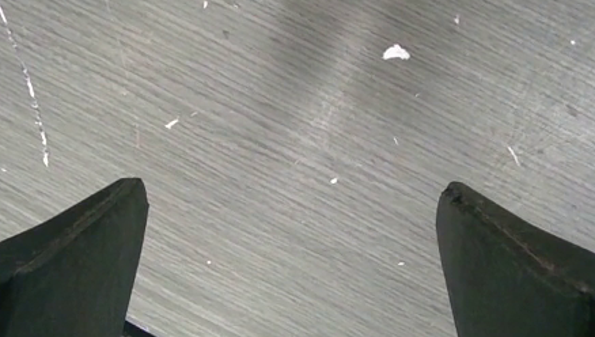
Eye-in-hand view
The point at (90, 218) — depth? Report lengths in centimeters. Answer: It's roughly 11.5 cm from the lens.
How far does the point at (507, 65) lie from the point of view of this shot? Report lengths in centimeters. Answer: The depth is 23.1 cm.
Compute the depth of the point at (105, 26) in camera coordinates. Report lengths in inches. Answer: Roughly 10.3 in.
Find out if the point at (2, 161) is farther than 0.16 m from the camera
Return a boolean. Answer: true
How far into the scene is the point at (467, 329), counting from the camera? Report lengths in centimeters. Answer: Close to 12.7 cm.
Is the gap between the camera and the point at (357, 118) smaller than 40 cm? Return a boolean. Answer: true
